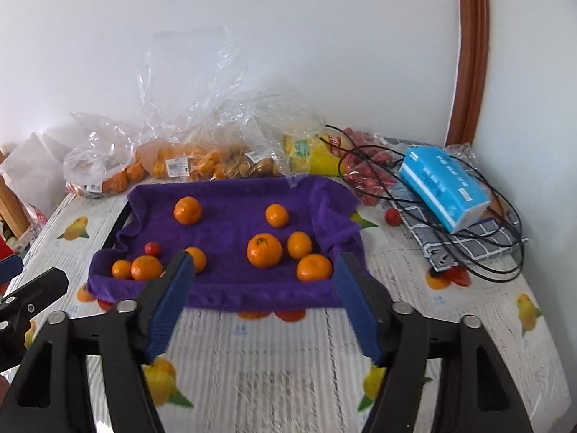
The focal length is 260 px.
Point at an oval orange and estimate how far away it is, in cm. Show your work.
Location: (263, 251)
Edge pixels: (247, 250), (282, 250)
Apparent size = 282 − 247 = 35 px
Real size ≈ 4.3 cm
Depth = focal length × real size ÷ apparent size = 260 × 4.3 ÷ 35 = 31.9 cm
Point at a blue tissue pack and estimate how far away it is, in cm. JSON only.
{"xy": [448, 190], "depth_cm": 30.9}
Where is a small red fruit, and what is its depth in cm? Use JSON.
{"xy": [393, 219], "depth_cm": 35.6}
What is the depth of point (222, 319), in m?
0.268
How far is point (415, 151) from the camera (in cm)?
37.7
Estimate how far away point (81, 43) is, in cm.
42.1
